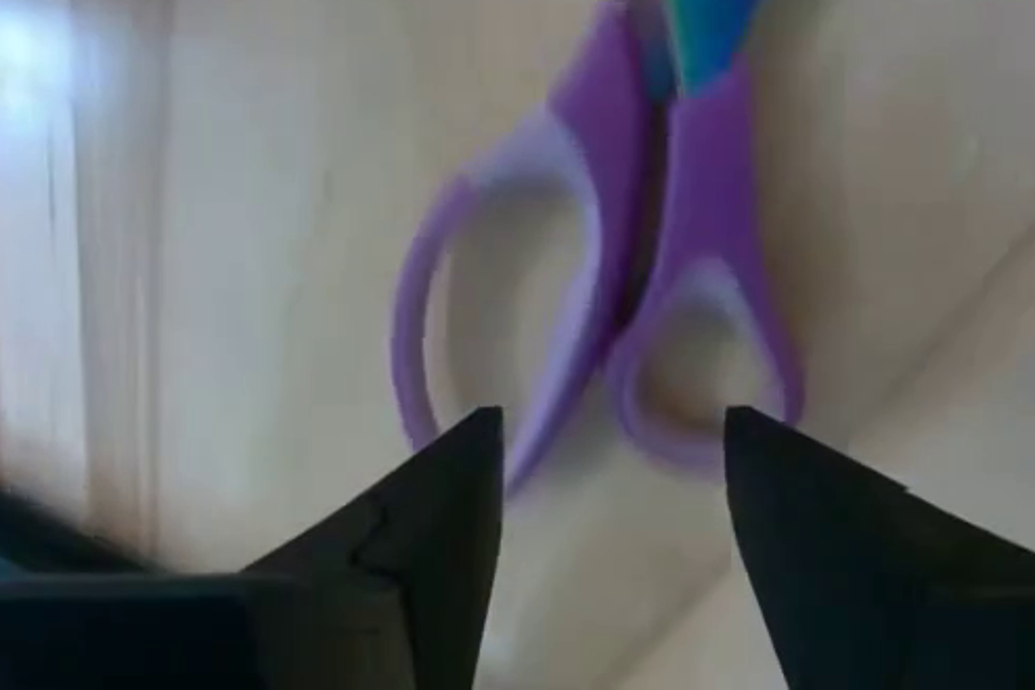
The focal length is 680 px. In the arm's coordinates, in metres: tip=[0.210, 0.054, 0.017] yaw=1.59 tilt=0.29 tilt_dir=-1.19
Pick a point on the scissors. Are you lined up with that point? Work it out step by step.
Scissors: pixel (598, 294)
Spot straight below the gripper: (636, 375)
Offset right in the picture ≈ -0.007 m
Offset up in the picture ≈ 0.017 m
Picture right, in the arm's axes = (cos(yaw), sin(yaw)) = (cos(1.59), sin(1.59)) = (-0.019, 1.000)
Picture up, in the arm's axes = (-sin(yaw), cos(yaw)) = (-1.000, -0.019)
Move = offset right · picture right + offset up · picture up = -0.007 · (-0.019, 1.000) + 0.017 · (-1.000, -0.019) = (-0.017, -0.007) m
New position = tip + move = (0.210, 0.054) + (-0.017, -0.007) = (0.193, 0.047) m
Length of the move = √((-0.017)² + (-0.007)²) = 0.018 m
Lined up (within 0.02 m)? 0.018 < 0.02, so yes
